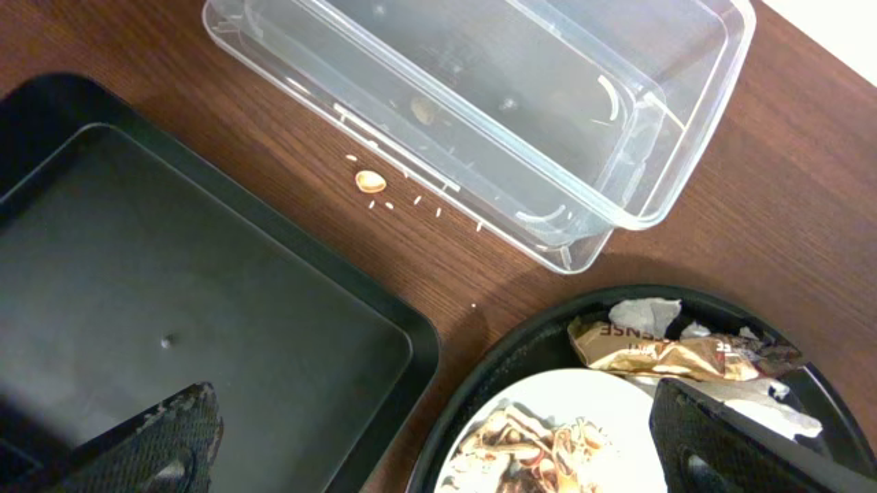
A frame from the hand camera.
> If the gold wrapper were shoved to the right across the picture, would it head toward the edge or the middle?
the edge
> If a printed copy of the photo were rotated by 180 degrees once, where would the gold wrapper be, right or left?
left
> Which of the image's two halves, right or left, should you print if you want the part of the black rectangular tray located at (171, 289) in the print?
left
